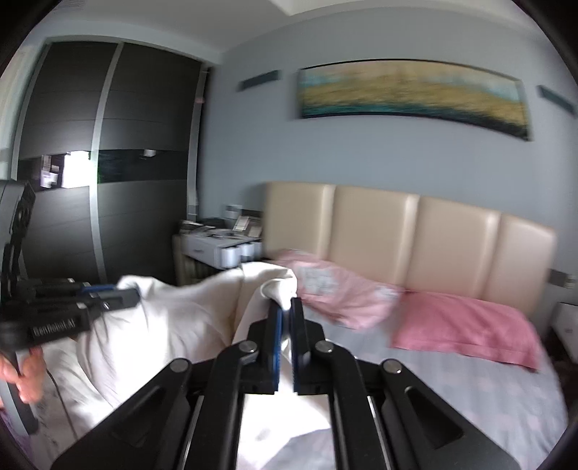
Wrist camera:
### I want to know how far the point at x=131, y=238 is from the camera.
About 136.5 cm.

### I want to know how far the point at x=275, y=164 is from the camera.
About 140.6 cm.

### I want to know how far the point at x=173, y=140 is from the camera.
About 147.1 cm.

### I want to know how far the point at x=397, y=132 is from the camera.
About 101.9 cm.

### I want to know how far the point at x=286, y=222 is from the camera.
About 132.6 cm.

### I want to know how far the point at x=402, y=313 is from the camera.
About 82.8 cm.

